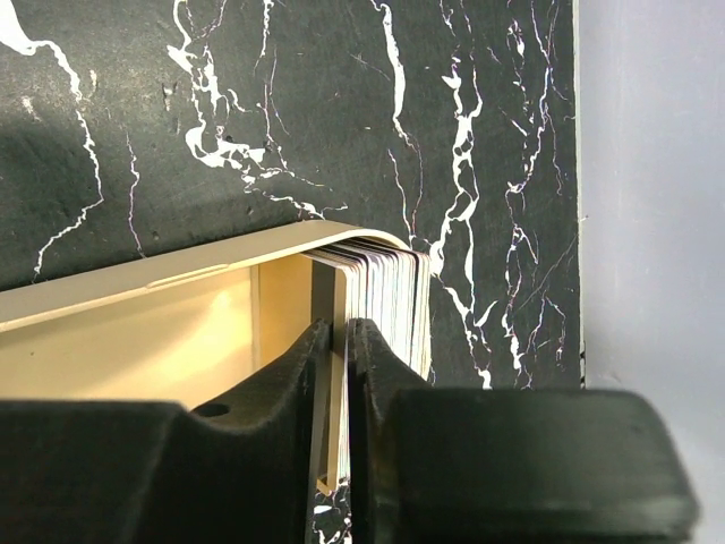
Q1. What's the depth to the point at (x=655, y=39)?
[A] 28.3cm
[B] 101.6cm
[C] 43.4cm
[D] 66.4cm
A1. [A] 28.3cm

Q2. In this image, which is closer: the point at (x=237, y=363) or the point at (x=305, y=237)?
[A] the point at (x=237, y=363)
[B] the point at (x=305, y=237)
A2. [B] the point at (x=305, y=237)

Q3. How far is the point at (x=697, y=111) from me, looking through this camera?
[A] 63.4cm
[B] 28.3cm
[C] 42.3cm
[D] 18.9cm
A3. [B] 28.3cm

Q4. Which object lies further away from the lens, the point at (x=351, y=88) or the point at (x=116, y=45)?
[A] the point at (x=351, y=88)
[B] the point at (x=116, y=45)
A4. [A] the point at (x=351, y=88)

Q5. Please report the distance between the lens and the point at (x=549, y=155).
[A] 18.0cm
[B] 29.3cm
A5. [B] 29.3cm

